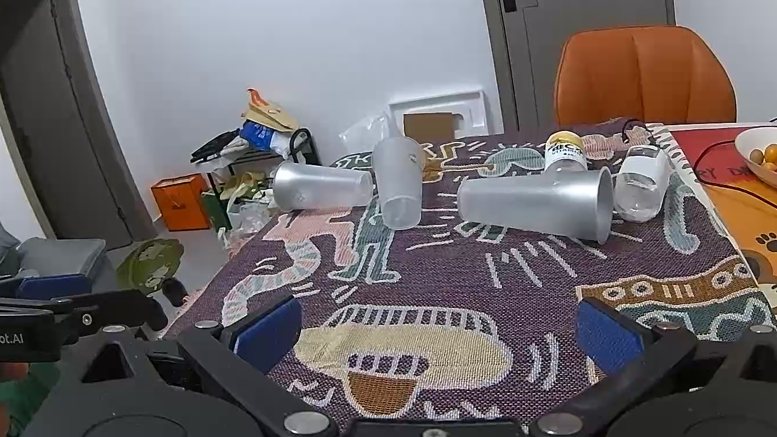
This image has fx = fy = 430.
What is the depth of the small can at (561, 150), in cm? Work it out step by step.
True span ≈ 5.6 cm
Endpoints: (544, 151), (584, 150)
Span in the image = √((584 − 544)² + (151 − 150)²) = 40 px
Distance from the camera = focal length × true span / span in the image = 430 × 5.6 / 40 = 60.2 cm
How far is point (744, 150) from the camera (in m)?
0.544
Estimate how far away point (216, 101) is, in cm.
220.8
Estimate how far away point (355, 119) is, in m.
2.147
